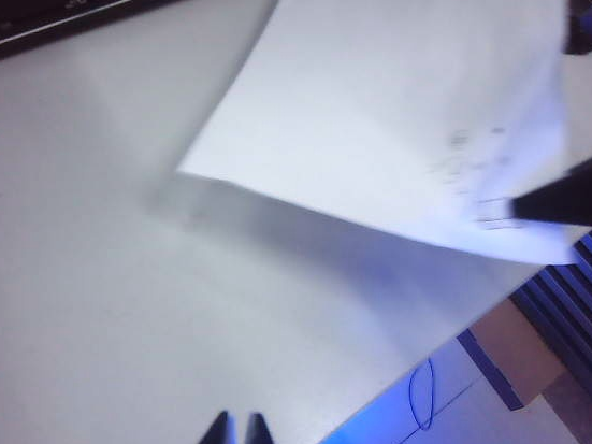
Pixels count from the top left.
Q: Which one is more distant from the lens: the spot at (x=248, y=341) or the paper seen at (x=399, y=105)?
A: The paper seen at (x=399, y=105)
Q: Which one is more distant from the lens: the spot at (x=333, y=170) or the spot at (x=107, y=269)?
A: The spot at (x=333, y=170)
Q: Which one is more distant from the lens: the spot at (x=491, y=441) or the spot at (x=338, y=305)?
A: The spot at (x=491, y=441)
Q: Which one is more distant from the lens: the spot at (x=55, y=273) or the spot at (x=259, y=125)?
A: The spot at (x=259, y=125)
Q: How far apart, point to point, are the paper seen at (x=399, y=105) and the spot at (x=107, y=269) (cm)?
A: 26.7 cm
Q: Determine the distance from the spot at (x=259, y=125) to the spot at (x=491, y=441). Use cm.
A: 104.8 cm
